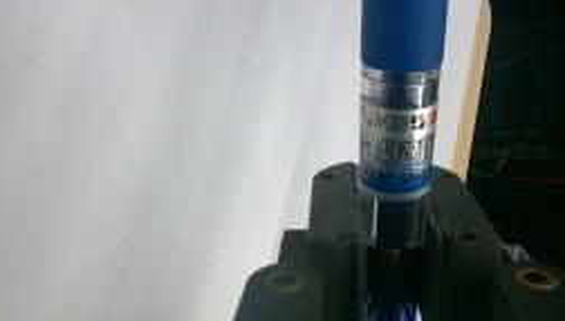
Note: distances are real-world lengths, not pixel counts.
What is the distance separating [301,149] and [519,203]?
169.8 centimetres

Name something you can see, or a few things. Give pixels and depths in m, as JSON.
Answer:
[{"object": "blue pen", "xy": [404, 77], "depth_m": 0.074}]

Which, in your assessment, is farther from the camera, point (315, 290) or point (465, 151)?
point (465, 151)

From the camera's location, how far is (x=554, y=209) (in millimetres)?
1631

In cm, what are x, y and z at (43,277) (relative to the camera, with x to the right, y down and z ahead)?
(-7.0, 3.5, 15.1)

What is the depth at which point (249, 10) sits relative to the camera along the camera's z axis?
21.6 cm

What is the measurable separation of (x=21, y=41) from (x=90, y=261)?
0.07 m

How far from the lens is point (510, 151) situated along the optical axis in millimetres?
1730

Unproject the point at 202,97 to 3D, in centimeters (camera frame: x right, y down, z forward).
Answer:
(-3.0, -2.4, 19.6)

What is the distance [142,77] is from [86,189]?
43 mm

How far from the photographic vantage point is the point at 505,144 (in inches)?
67.95

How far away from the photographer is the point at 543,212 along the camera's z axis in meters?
1.64

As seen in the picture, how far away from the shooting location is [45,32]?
5.95 inches

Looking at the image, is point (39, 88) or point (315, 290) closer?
point (315, 290)

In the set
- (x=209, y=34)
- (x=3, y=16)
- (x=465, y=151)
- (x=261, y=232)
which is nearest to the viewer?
(x=3, y=16)

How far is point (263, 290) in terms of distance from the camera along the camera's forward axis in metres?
0.07

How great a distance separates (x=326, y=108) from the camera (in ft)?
0.86

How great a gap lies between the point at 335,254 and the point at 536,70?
5.134 feet
